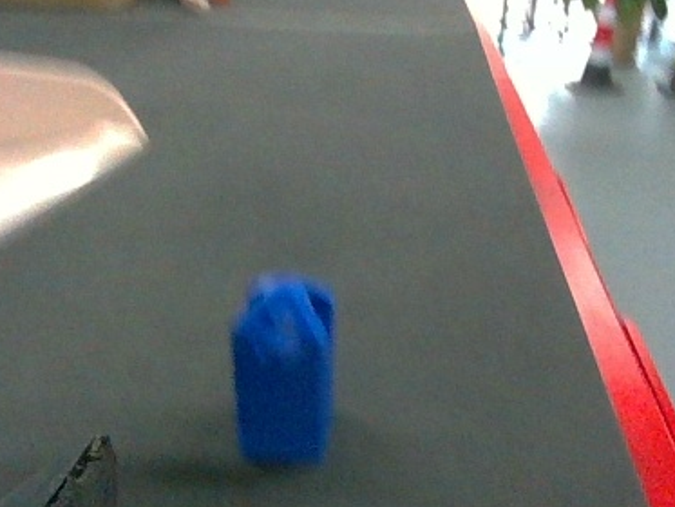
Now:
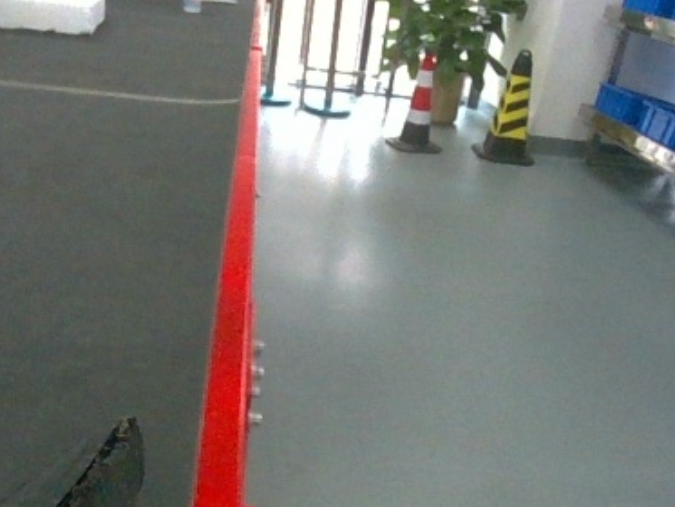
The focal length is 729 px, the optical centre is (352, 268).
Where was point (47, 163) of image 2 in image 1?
[322, 81]
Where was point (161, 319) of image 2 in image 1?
[469, 189]
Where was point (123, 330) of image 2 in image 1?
[441, 196]
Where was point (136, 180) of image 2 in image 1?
[402, 91]
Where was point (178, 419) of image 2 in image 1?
[514, 255]
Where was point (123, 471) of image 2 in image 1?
on the gripper
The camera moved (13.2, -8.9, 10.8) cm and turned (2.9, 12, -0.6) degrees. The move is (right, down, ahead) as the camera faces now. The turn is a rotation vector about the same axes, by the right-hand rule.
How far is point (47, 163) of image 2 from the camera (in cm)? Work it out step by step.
In image 1: (322, 81)
Lens distortion: small
With the camera's turn undone = (322, 81) rotated by (-2.9, -12, 0.6) degrees = (169, 114)
Parallax in x = 169 - 47 = 122 px
Pixels from centre = 169 - 352 = -183 px
Depth = (focal length * move right - pixels from centre * move ahead) / parallax = (729 * 13.2 - (-183) * 10.8) / 122 = (9622.8 - (-1976.4)) / 122 = 11599.2 / 122 = 95.1 cm
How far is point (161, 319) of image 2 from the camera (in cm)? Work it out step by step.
In image 1: (469, 189)
Lens distortion: small
With the camera's turn undone = (469, 189) rotated by (-2.9, -12, 0.6) degrees = (316, 227)
Parallax in x = 316 - 161 = 155 px
Pixels from centre = 316 - 352 = -36 px
Depth = (focal length * move right - pixels from centre * move ahead) / parallax = (729 * 13.2 - (-36) * 10.8) / 155 = (9622.8 - (-388.8)) / 155 = 10011.6 / 155 = 64.6 cm
